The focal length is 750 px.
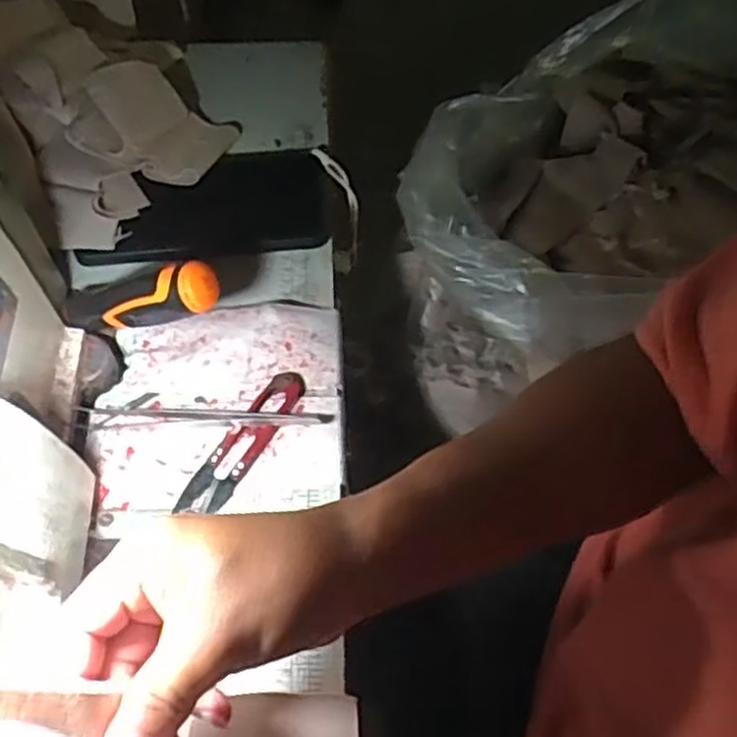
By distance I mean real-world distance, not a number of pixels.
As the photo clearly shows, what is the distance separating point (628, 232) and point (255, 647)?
0.397 metres

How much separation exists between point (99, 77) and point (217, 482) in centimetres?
28.8

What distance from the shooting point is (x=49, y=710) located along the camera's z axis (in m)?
0.229

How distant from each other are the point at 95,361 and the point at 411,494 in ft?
0.821

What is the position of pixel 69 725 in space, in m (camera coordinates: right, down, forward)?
(-0.093, 0.111, 0.233)

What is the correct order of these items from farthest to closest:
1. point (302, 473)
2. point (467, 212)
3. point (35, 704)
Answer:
point (467, 212) > point (302, 473) > point (35, 704)

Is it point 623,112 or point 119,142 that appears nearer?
point 119,142

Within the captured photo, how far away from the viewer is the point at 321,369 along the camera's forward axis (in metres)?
0.458

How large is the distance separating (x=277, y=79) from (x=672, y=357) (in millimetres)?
420

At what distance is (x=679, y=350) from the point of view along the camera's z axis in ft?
1.064

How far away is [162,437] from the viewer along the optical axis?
0.425 meters

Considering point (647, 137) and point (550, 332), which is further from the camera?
point (647, 137)

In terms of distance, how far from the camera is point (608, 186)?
533 mm

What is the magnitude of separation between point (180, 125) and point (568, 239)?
0.294 m

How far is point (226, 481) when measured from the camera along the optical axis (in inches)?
16.42

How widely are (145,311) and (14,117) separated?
18.3 cm

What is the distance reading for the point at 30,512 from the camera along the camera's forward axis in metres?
0.336

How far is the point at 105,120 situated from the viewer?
1.601 feet

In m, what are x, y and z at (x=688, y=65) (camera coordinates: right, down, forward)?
(0.259, -0.245, 0.605)

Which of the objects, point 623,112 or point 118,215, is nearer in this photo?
point 118,215

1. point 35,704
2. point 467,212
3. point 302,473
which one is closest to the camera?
point 35,704

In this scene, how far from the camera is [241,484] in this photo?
419mm

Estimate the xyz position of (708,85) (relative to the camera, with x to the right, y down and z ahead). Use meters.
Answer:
(0.271, -0.225, 0.596)
